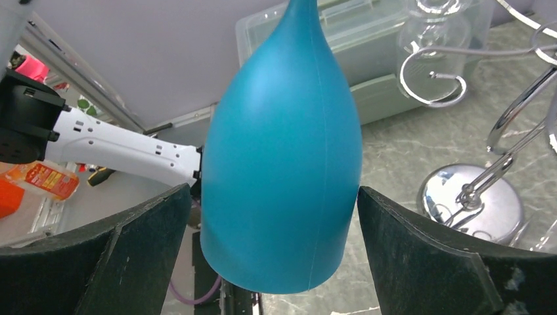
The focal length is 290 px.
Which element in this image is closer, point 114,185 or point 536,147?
point 536,147

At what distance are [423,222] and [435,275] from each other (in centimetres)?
2.5

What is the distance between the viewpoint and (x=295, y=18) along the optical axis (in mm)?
109

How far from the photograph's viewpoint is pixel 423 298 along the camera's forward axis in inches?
3.10

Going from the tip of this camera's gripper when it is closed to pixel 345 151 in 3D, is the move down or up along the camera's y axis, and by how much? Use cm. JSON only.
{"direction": "up", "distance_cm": 2.1}

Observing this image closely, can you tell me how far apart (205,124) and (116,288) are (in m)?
0.69

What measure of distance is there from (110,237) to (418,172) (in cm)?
52.6

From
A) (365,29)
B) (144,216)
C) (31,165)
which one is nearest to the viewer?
(144,216)

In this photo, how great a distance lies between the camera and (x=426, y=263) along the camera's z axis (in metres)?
0.08

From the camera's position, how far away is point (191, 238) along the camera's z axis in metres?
0.57

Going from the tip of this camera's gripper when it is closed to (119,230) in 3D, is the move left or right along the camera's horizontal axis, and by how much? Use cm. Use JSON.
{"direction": "left", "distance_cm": 4.5}

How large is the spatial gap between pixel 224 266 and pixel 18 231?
0.90 meters

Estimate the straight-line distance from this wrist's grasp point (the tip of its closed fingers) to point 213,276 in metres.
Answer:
0.43

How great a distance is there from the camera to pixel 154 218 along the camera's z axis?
4.32 inches

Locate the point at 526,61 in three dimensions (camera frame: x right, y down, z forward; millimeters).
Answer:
(497, -194, 577)

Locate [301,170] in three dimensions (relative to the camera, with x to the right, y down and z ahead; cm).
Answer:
(0.7, 0.6, 10.7)

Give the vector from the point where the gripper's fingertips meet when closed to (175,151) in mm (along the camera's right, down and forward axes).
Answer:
(-161, -26, 290)

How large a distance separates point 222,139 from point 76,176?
81.8cm

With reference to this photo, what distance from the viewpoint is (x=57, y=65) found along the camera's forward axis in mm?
597

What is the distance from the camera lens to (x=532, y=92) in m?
0.23

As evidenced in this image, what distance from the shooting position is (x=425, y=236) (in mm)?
81

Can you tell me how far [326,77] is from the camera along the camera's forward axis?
108 mm

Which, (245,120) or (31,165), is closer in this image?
(245,120)

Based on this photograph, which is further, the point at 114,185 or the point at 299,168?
the point at 114,185

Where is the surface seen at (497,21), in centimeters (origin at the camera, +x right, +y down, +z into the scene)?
(50.1, -31.5, 66.0)

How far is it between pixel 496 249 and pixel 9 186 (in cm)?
106.8

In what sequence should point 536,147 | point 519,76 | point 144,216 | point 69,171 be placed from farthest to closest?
1. point 69,171
2. point 519,76
3. point 536,147
4. point 144,216
